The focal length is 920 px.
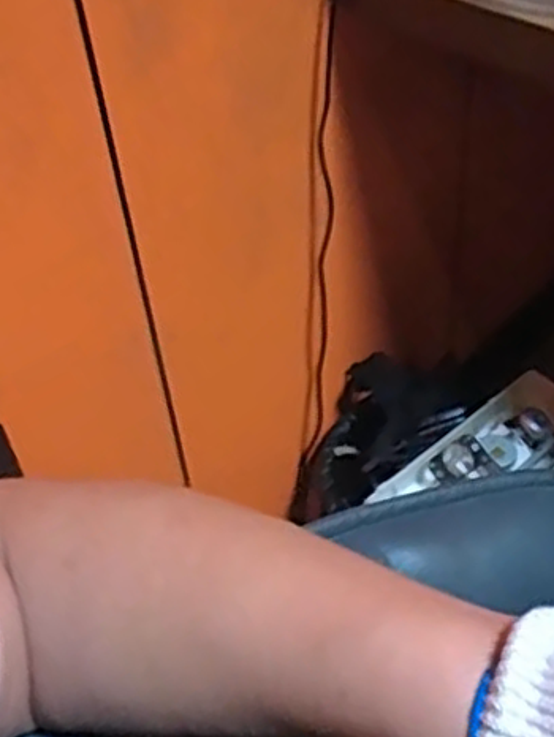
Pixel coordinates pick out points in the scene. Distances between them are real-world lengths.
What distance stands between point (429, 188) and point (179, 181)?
302 mm

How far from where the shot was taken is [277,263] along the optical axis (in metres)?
0.799

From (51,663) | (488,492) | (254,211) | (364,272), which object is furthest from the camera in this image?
(364,272)

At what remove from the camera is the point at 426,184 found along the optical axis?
2.925 ft

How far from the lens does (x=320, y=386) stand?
0.939 meters

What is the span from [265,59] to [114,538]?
1.411 ft

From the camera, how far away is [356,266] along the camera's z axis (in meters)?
0.885

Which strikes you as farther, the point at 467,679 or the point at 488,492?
the point at 488,492

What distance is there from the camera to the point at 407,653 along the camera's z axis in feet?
0.957

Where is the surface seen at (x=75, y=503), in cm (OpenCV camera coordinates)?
(-7.7, 5.1, 36.8)

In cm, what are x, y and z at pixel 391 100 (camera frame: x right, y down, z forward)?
(9.8, -23.1, 77.5)

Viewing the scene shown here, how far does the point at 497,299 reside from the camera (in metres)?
1.097

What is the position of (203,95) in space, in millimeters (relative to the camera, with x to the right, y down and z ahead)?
(-53, -197, 662)

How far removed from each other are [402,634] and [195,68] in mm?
466

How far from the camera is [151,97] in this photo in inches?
25.16

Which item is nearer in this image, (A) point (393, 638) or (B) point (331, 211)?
(A) point (393, 638)

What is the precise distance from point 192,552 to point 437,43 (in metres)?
0.554

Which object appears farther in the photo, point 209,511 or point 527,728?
point 209,511

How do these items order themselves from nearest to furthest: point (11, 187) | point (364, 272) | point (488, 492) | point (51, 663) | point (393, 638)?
point (393, 638) < point (51, 663) < point (488, 492) < point (11, 187) < point (364, 272)

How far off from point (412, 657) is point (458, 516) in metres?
0.235

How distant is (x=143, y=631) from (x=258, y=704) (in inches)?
1.90

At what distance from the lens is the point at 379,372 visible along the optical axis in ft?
3.288

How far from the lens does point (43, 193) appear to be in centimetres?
63.4
